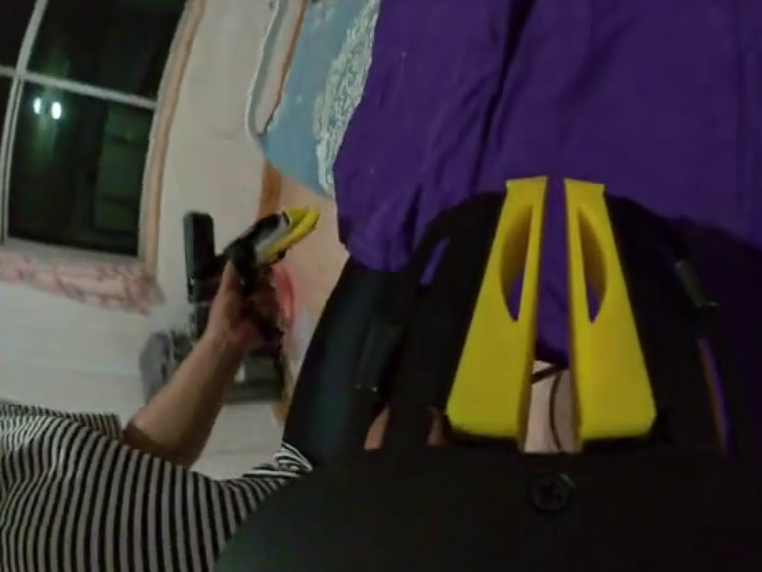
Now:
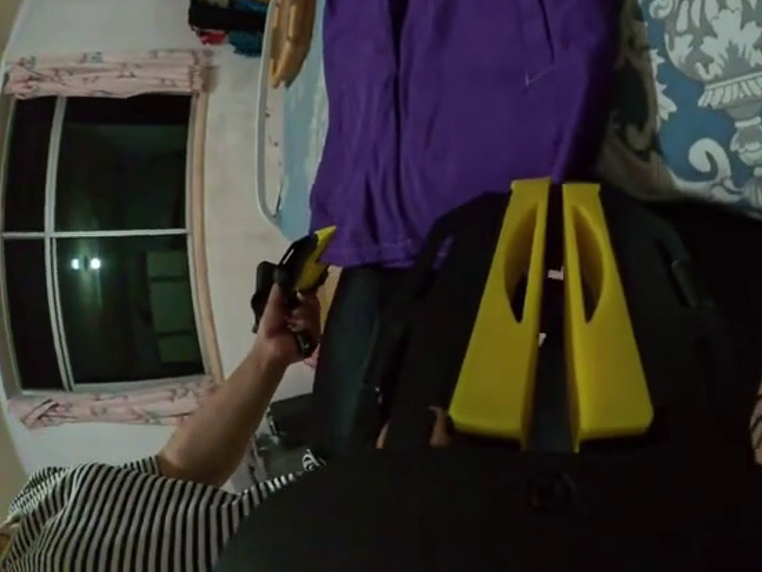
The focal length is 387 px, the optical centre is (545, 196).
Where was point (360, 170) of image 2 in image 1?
[412, 169]
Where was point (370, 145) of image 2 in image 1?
[435, 150]
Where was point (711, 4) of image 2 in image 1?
out of view
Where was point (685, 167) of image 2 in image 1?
out of view
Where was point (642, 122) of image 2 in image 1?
out of view
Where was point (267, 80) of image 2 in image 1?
out of view
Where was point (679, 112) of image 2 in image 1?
out of view
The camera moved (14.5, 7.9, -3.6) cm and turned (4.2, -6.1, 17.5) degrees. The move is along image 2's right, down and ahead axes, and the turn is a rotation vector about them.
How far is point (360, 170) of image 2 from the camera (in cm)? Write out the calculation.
Match in image 1: (412, 169)
Lens distortion: too large to triangulate
Depth by eye ≈ 49.8 cm
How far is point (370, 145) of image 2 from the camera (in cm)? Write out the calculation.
Match in image 1: (435, 150)
Lens distortion: too large to triangulate
Depth by eye ≈ 47.8 cm
